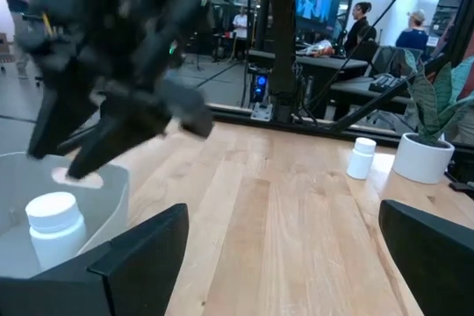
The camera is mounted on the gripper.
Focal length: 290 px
what vertical direction in the picture gets the gripper away from the bottle at column 57, row 229, down or up?
up

Quick check: is the gripper on the right side of the bottle at column 57, row 229? Yes or no?
Yes

If the gripper heads right from where it is now, is it moving toward the white cap at column 52, row 210? Yes or no?
No

